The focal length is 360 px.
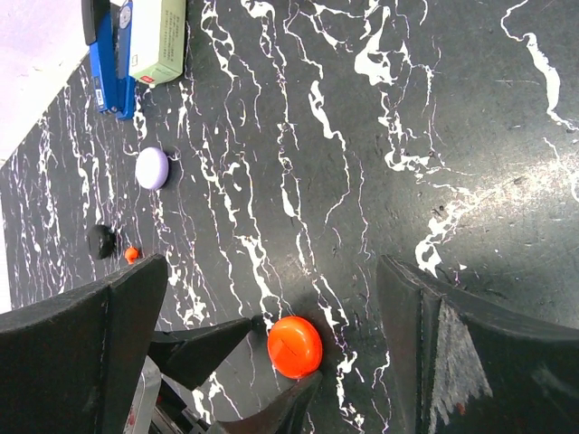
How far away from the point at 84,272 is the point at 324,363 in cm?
42.9

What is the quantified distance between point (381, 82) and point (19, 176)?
78.0 cm

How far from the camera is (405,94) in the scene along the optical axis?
0.252 m

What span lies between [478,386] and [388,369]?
0.200 m

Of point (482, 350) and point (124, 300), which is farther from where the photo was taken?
point (124, 300)

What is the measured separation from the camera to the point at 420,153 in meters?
0.245

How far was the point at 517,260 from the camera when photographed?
0.210 m

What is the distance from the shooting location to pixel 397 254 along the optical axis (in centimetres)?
25.4

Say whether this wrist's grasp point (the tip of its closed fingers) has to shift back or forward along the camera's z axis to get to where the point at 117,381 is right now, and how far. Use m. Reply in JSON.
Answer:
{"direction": "back", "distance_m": 0.047}

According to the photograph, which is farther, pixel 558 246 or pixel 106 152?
pixel 106 152

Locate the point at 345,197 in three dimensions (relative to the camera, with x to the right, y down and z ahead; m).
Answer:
(0.043, -0.018, 0.279)

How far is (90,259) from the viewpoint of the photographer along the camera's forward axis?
0.531m

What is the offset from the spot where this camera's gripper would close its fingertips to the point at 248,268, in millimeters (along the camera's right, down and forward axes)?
(-32, 29, 190)

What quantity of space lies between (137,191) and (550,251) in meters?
0.434

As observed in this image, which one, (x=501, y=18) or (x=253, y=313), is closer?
(x=501, y=18)

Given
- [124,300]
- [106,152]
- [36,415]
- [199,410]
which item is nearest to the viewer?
[36,415]

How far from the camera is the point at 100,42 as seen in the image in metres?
0.433

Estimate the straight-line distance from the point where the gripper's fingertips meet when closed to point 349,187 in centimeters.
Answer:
14.5

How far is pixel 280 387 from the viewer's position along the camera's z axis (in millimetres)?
315

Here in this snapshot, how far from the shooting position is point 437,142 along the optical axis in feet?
0.781

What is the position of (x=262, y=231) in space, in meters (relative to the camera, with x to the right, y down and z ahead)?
(-0.025, 0.011, 0.329)

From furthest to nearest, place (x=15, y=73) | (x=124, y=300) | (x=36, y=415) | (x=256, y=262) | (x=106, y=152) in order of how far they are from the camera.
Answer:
(x=15, y=73) → (x=106, y=152) → (x=256, y=262) → (x=124, y=300) → (x=36, y=415)

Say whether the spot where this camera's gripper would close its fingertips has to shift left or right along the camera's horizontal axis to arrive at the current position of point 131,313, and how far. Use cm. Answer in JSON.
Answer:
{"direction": "left", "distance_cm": 4.2}

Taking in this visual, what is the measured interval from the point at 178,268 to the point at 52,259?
36.4 centimetres

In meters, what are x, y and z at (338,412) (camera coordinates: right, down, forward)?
(0.039, 0.152, 0.280)

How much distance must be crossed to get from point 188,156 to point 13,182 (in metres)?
0.593

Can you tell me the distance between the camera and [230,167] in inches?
14.02
